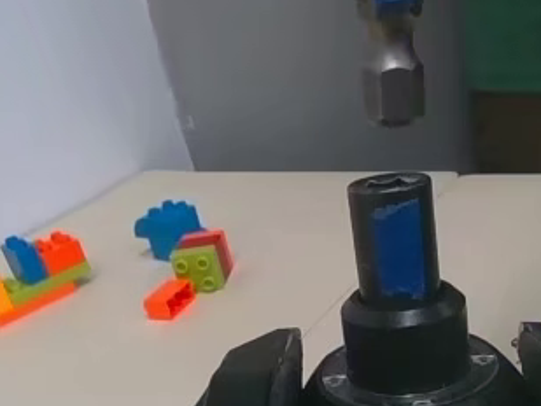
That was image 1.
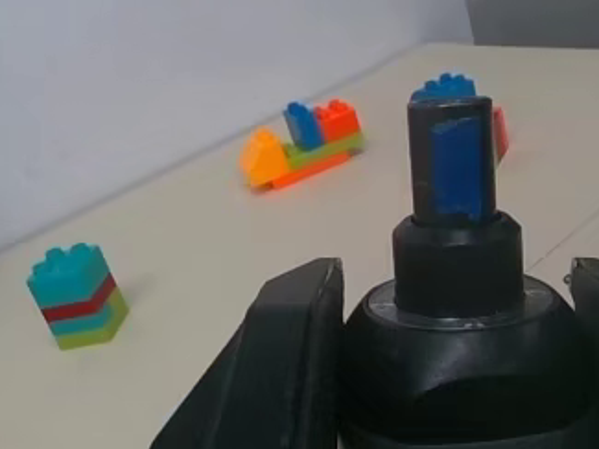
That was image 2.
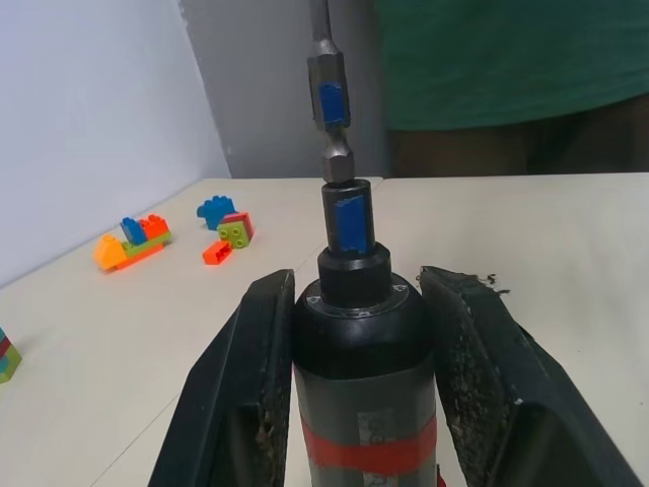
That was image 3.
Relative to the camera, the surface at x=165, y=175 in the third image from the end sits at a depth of 82.2 centimeters.
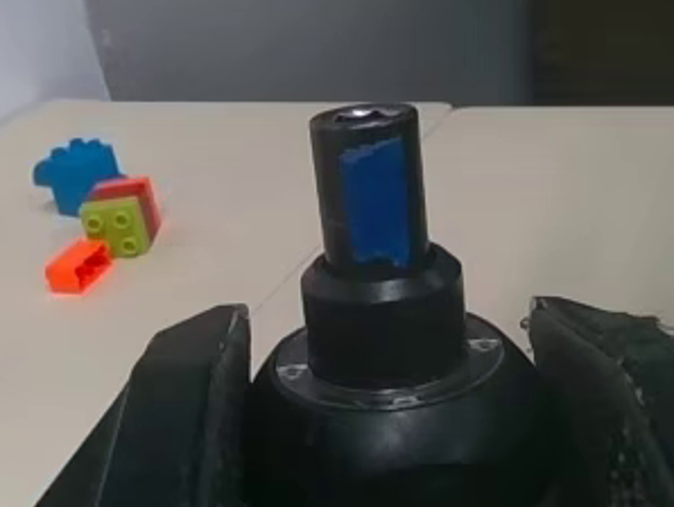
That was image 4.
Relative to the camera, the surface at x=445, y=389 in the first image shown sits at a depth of 8.1 centimeters.
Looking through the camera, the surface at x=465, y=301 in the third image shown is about 7.1 centimeters away.
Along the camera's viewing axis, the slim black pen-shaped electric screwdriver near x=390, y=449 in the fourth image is 8.0 centimeters out.
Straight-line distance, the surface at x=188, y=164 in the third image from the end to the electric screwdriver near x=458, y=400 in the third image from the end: 60.6 centimeters.
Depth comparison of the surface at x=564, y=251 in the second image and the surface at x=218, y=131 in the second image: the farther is the surface at x=218, y=131 in the second image.
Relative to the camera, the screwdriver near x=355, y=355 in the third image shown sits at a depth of 7.7 centimeters.
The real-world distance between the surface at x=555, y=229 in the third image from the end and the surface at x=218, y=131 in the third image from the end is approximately 39.8 centimeters.
